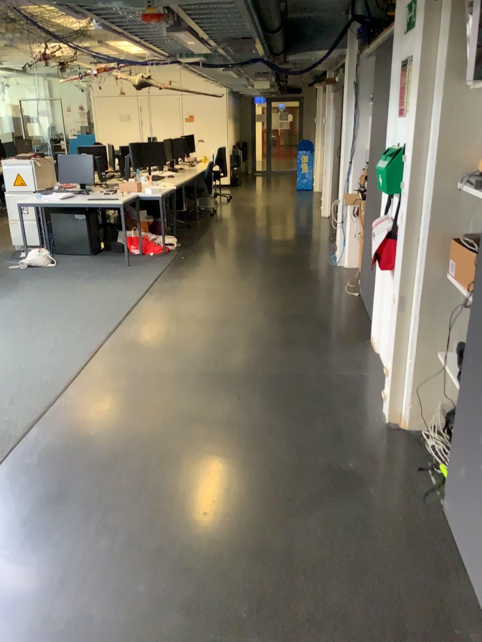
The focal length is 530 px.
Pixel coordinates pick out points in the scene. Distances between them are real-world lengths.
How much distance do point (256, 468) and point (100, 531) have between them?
29.5 inches

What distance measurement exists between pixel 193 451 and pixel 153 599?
2.89ft

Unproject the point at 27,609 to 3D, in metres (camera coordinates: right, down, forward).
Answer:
(-0.71, 0.99, 1.78)

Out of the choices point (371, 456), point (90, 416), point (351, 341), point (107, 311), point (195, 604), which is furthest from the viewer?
point (107, 311)

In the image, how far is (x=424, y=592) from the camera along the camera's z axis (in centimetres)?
184

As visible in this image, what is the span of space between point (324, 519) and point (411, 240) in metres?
1.30

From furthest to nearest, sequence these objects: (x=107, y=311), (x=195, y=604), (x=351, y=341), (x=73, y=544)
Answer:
(x=107, y=311)
(x=351, y=341)
(x=73, y=544)
(x=195, y=604)

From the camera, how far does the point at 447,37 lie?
7.01 ft

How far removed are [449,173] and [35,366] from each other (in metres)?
2.80

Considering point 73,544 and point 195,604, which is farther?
point 73,544

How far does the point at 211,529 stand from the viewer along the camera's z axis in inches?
84.0

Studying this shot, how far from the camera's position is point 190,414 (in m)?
2.99

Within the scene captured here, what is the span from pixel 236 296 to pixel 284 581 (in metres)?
3.25

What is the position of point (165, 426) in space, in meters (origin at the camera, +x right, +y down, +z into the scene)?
(-0.40, 0.61, 2.87)

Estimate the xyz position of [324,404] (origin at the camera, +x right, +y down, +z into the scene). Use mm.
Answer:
(483, 518, 3072)

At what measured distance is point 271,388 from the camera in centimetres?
325

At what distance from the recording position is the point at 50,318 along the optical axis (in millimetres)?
4430

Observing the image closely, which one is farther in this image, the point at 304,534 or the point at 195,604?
the point at 304,534

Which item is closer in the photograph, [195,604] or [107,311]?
[195,604]

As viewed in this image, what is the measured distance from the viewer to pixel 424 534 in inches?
82.7

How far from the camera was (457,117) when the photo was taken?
7.27 ft

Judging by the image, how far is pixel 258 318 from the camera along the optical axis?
438 cm

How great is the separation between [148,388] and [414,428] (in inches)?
61.5
